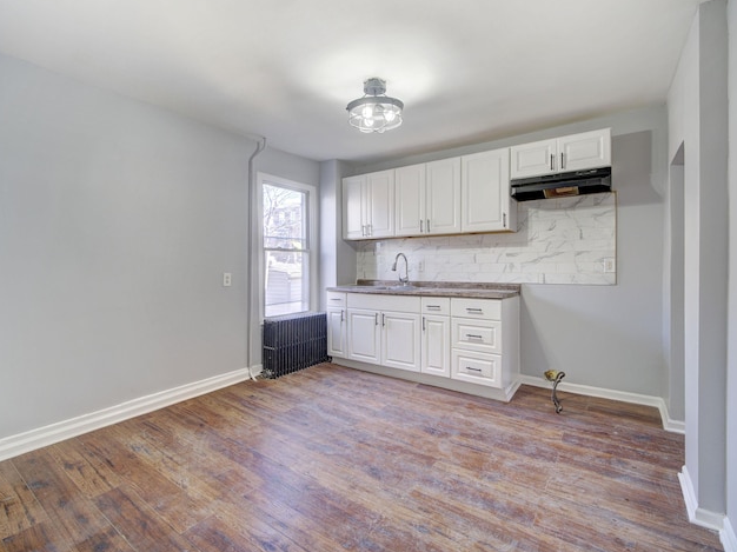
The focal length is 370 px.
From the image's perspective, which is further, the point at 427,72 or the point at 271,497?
the point at 427,72

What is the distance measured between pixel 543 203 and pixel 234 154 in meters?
2.94

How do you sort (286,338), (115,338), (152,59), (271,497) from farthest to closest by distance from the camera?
1. (286,338)
2. (115,338)
3. (152,59)
4. (271,497)

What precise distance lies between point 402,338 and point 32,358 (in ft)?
9.11

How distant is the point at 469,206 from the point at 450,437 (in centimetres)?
206

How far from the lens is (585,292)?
3208 mm

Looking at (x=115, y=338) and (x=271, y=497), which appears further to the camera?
(x=115, y=338)

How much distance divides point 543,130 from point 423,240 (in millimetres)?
1566

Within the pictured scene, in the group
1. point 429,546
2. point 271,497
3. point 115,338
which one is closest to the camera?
point 429,546

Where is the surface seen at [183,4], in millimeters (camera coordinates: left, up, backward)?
(892, 1309, -1745)

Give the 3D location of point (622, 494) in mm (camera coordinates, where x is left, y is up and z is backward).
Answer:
(-1282, -1106, -1858)

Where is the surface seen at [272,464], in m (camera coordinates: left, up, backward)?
(0.56, -1.10, -2.13)

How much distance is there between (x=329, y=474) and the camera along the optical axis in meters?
2.03

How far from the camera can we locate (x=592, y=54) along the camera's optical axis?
2.19m

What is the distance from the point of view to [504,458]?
2.20m

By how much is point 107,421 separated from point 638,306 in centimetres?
418

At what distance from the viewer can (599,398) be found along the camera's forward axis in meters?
3.14

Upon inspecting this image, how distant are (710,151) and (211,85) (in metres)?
2.88

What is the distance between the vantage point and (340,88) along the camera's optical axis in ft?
8.44

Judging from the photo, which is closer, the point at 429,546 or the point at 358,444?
the point at 429,546

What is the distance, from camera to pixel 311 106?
286 centimetres

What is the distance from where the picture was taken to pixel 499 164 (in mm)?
3296

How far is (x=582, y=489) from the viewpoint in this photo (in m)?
1.91
